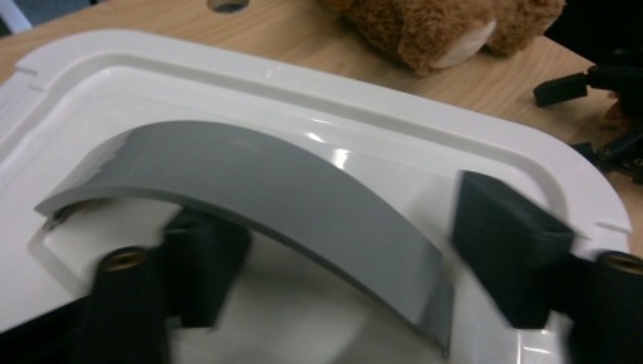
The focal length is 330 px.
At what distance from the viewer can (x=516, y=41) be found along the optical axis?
33.3 centimetres

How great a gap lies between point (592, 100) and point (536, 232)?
1.207 ft

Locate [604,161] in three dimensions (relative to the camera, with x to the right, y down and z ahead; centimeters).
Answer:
(21.0, -1.5, 24.2)

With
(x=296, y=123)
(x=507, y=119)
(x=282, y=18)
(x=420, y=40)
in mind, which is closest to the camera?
(x=296, y=123)

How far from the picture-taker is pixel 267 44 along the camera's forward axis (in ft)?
1.156

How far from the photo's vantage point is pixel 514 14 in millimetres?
306

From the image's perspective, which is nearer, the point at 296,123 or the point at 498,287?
the point at 498,287

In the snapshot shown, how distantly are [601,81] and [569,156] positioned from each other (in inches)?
8.67

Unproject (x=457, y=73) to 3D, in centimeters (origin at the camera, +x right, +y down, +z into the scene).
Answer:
(14.3, -11.4, 34.5)

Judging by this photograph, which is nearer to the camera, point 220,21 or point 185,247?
point 185,247

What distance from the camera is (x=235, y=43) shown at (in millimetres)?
352

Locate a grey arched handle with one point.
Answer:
(249, 175)

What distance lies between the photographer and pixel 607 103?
1.086 feet

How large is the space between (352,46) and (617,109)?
0.255 m

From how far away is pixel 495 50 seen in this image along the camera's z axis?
0.358 meters

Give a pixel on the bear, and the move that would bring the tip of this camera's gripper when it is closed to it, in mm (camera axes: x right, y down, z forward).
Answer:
[440, 26], offset (72, -115, 112)

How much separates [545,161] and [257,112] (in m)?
0.125

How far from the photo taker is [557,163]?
0.134m

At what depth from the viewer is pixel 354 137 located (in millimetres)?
145
